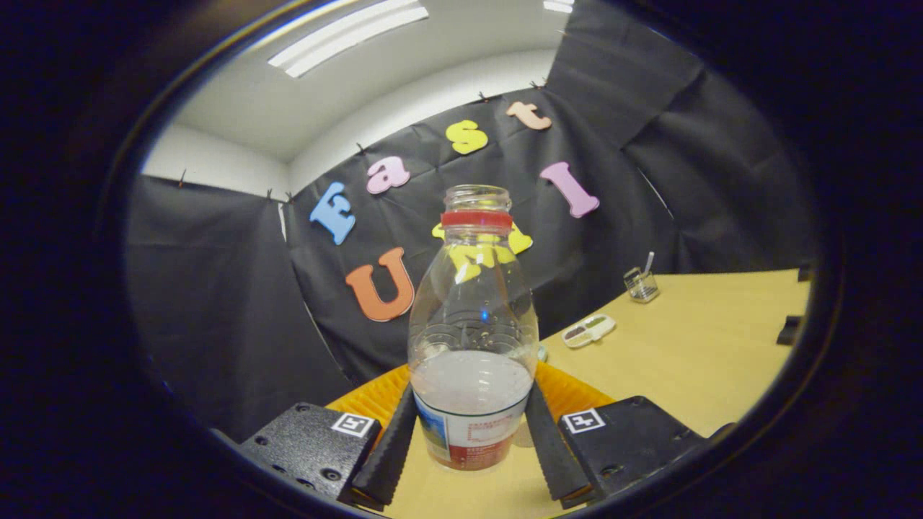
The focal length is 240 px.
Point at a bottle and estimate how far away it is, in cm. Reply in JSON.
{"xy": [472, 337], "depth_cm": 8.7}
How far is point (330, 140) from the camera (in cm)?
119.4
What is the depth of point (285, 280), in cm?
89.3
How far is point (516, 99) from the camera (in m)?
1.042
